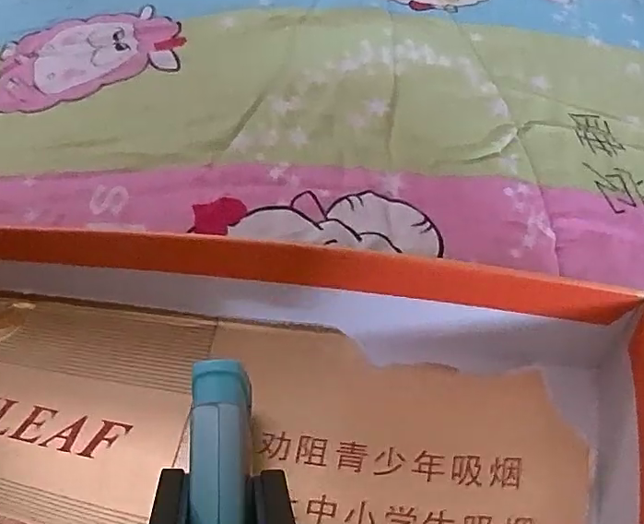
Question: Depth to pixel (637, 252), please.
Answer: Its depth is about 6.9 inches.

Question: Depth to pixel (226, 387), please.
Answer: Its depth is about 4.8 inches.

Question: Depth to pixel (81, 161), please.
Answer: Its depth is about 8.4 inches.

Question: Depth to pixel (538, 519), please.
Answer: Its depth is about 4.6 inches.

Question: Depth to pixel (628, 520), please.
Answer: Its depth is about 4.1 inches.

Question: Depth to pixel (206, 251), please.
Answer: Its depth is about 5.5 inches.

